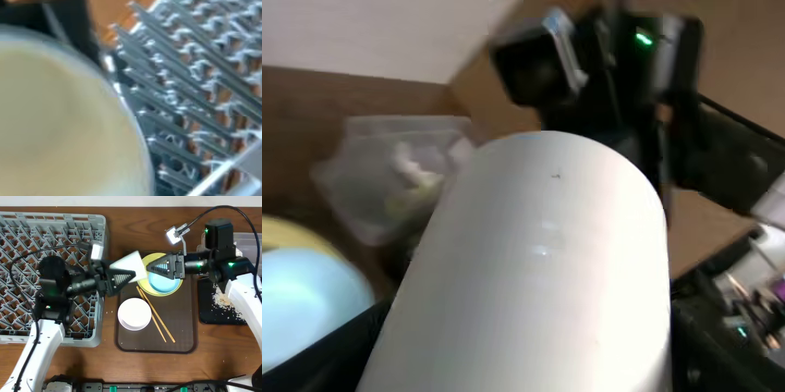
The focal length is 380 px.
**Question:** What's the distance from my viewpoint to the spot at 115,57?
1) 63.9cm
2) 30.9cm
**Answer:** 1

**Question:** Using depth, how far is the spot at 56,133 from the spot at 11,163?
**Answer:** 2.0cm

**Question:** From the camera, how far is the spot at 169,68?
1) 37.7cm
2) 90.0cm
3) 58.2cm
4) 24.4cm
**Answer:** 3

